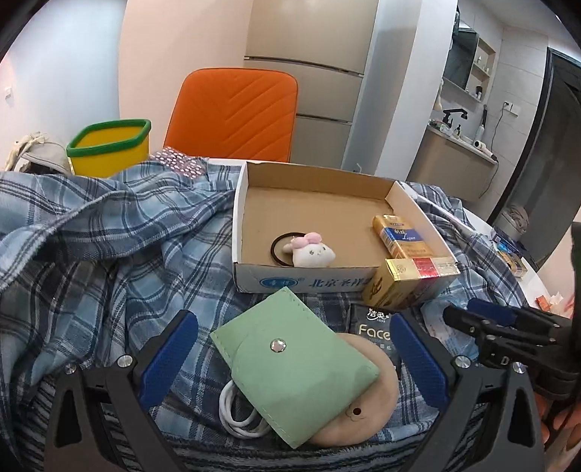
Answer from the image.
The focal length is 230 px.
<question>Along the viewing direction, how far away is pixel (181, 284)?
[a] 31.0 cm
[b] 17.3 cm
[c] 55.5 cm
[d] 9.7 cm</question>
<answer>[b] 17.3 cm</answer>
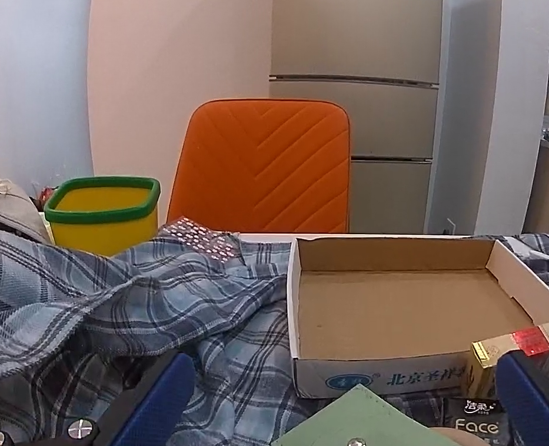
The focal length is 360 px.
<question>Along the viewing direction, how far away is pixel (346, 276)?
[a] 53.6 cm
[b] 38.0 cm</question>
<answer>[b] 38.0 cm</answer>
